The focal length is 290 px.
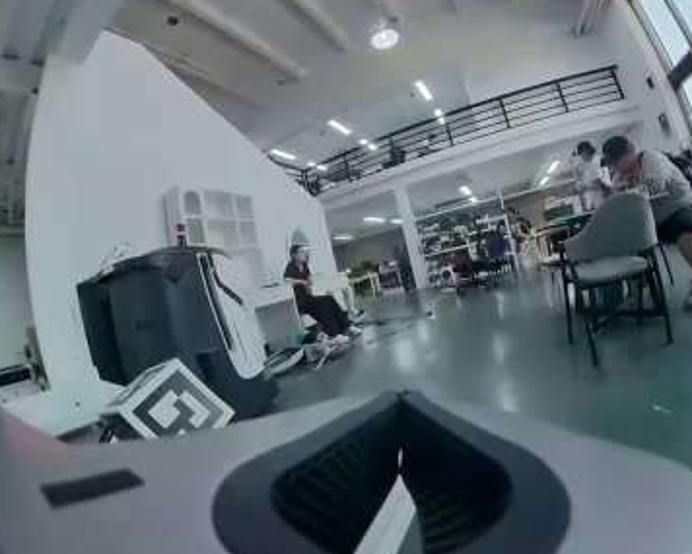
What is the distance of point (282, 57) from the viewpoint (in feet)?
20.14

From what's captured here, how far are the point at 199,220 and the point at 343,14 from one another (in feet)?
18.65

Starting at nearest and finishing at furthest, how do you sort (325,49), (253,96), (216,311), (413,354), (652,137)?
(216,311)
(413,354)
(652,137)
(325,49)
(253,96)

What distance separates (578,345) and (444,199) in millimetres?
5862

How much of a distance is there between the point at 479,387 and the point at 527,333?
79.4cm

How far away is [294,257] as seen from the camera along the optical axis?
11.669 feet

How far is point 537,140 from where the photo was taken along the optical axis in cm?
448.4

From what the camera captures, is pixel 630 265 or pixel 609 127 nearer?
pixel 630 265

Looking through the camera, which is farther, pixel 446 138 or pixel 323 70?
pixel 323 70

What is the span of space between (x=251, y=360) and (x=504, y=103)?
20.845ft

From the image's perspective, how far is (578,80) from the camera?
3.99 metres

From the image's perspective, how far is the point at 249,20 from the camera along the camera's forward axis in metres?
5.06

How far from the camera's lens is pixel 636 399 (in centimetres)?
74.0

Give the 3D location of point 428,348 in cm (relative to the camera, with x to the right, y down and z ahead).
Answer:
(63.6, 57.8, 224.0)

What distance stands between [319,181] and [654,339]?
23.257 feet

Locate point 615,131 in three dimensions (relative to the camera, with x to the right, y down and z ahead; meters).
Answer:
(5.059, -2.793, 3.766)

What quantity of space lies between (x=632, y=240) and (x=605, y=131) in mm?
5292

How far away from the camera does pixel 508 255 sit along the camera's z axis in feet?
15.82

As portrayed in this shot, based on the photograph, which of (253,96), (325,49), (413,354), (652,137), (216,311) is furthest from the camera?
(253,96)

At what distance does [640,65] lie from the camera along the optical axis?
266.7cm

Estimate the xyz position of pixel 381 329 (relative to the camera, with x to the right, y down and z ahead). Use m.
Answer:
(0.397, 0.601, 3.330)

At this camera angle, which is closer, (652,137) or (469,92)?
(652,137)

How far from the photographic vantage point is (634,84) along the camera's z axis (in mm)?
3072
